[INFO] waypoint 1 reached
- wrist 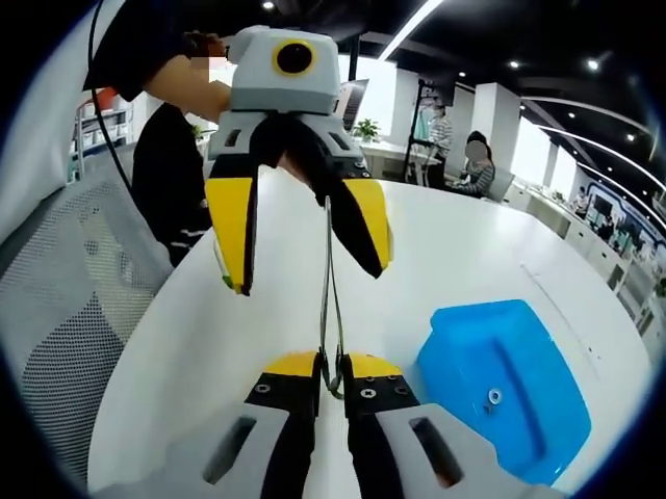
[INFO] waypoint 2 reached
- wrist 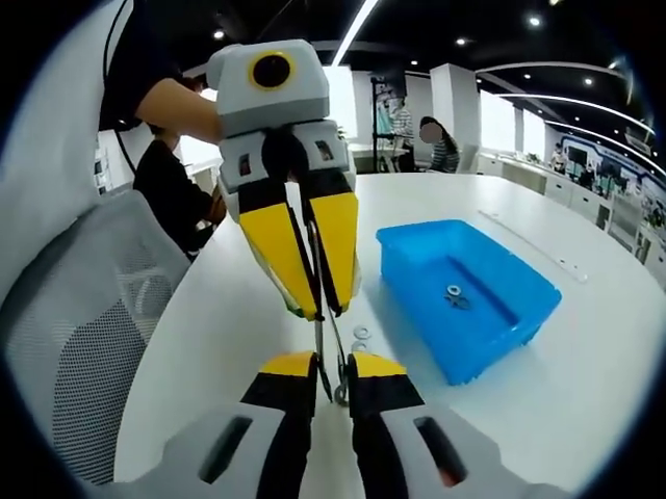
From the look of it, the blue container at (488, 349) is nine centimetres from the camera.
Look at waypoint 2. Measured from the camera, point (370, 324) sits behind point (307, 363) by nine centimetres.
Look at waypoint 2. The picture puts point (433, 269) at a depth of twenty-four centimetres.
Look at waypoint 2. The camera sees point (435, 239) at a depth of twenty-five centimetres.
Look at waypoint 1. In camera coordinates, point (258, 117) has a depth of twelve centimetres.
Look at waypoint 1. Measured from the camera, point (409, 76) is three hundred eleven centimetres away.
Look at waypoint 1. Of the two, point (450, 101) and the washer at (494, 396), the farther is point (450, 101).
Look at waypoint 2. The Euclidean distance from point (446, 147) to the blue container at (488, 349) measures two hundred seventeen centimetres.
